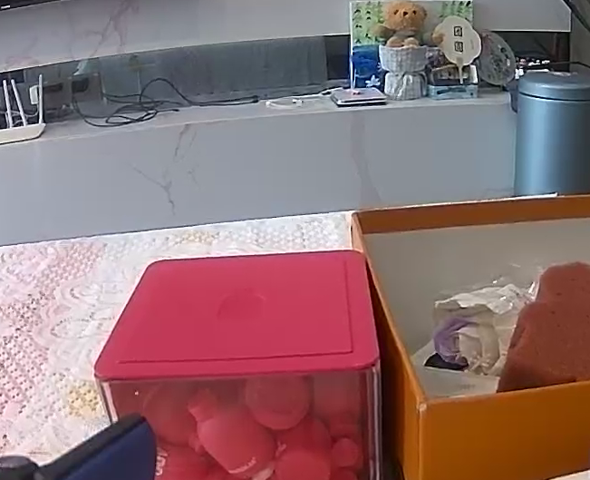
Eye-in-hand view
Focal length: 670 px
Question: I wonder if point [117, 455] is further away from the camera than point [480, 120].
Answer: No

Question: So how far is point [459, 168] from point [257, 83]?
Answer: I get 0.67 metres.

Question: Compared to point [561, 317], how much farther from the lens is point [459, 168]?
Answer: About 1.63 metres.

